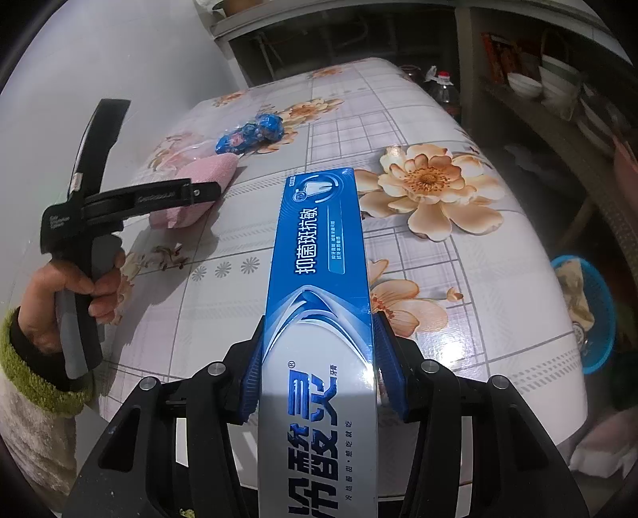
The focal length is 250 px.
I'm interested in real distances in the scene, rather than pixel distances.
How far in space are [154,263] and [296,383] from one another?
0.207 metres

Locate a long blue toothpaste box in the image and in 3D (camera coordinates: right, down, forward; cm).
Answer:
(319, 239), at (-0.3, -1.1, 12.1)

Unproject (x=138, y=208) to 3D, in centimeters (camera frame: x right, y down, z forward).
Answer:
(-12.7, -3.6, 12.8)

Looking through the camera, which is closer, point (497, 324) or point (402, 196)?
point (497, 324)

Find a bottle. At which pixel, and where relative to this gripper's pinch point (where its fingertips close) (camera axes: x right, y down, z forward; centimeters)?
(443,88), offset (45.2, -71.1, 56.5)

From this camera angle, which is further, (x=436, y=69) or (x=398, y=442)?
(x=436, y=69)

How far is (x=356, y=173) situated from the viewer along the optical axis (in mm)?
198

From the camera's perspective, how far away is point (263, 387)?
8.6 cm

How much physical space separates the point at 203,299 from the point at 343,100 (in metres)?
0.324

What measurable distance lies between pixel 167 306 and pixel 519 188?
106.5 cm

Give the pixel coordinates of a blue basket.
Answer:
(597, 313)

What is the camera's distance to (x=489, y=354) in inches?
3.85

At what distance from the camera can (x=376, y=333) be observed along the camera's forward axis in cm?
10.3

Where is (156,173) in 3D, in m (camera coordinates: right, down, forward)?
(-0.306, -0.159, 0.344)

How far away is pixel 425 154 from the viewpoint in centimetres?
18.9

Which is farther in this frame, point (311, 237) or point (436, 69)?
point (436, 69)

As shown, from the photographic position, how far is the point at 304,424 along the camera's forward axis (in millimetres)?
76

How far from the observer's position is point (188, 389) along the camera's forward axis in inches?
2.66

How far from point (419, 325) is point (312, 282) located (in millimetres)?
61

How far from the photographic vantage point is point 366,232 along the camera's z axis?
161mm
